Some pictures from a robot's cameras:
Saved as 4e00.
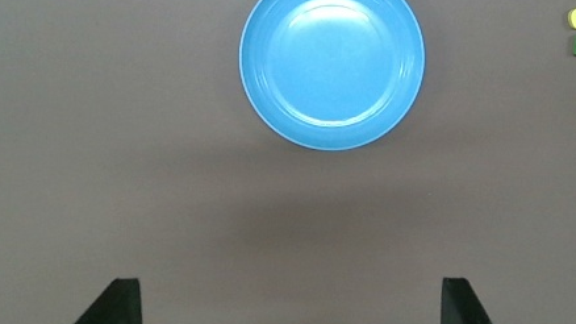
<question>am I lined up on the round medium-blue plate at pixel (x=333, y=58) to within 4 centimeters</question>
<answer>No.</answer>
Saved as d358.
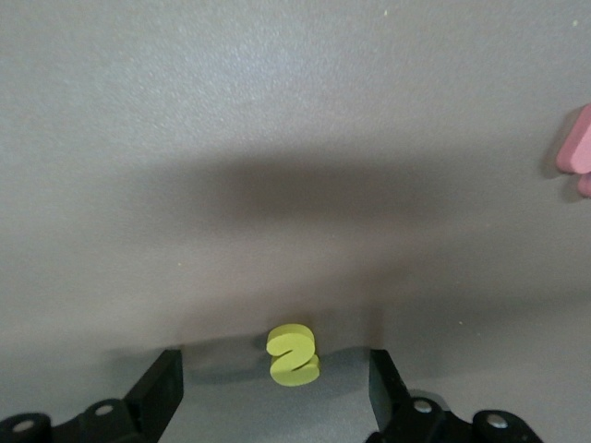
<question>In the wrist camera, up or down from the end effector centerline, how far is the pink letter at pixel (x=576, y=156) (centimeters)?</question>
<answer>9.0 centimeters up.</answer>
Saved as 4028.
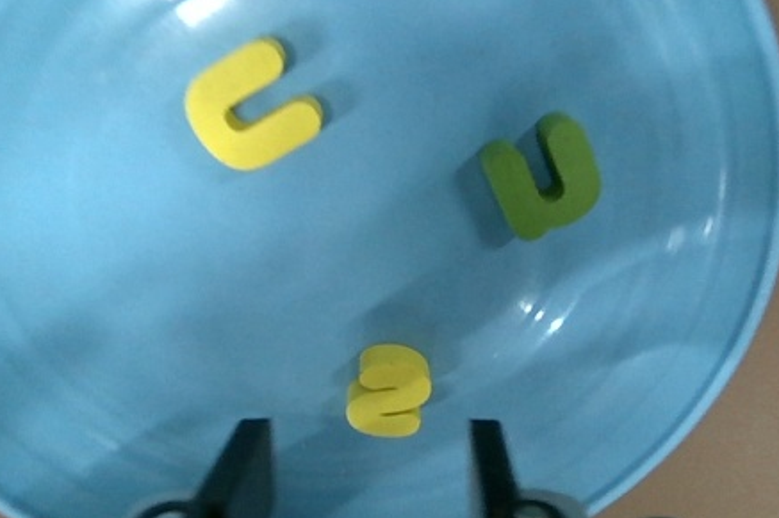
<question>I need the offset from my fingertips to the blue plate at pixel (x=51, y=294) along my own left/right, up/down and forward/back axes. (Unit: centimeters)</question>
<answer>7.2 centimeters to the left; 4.0 centimeters up; 0.5 centimeters back.</answer>
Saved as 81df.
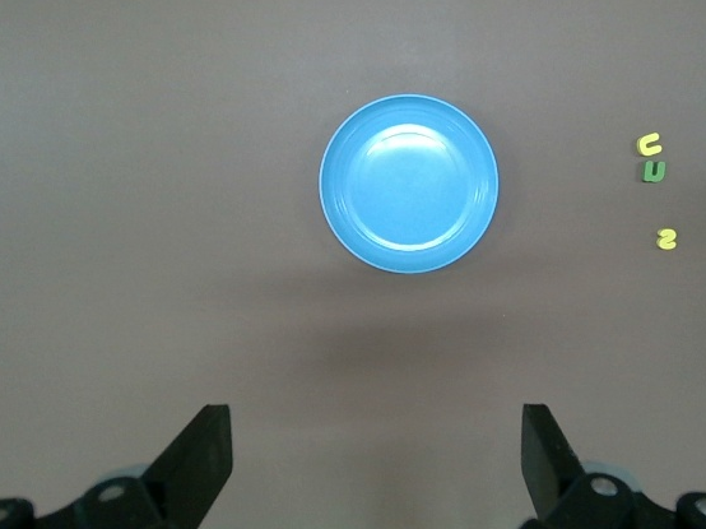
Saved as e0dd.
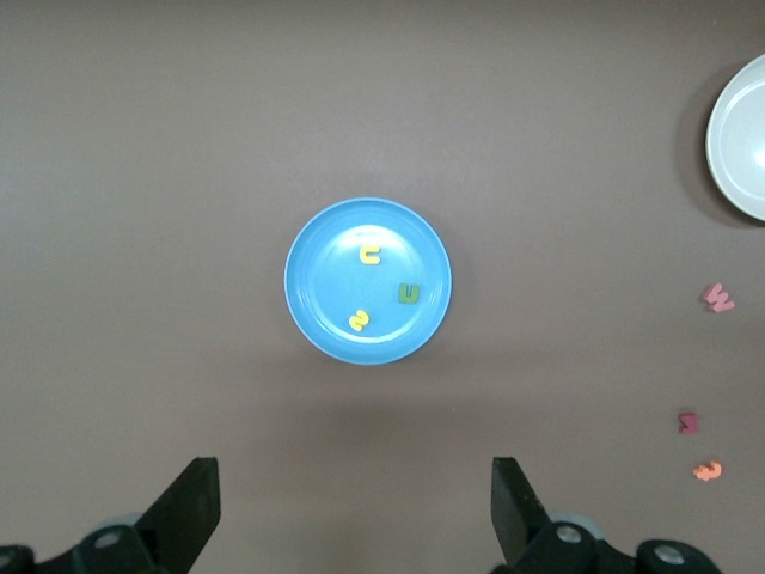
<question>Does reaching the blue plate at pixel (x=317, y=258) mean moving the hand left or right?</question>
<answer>Left.</answer>
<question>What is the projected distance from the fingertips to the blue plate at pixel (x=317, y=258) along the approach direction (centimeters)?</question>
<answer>Approximately 40.4 centimeters.</answer>
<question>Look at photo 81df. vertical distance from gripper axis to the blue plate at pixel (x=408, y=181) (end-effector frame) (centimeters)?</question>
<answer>8.0 centimeters up.</answer>
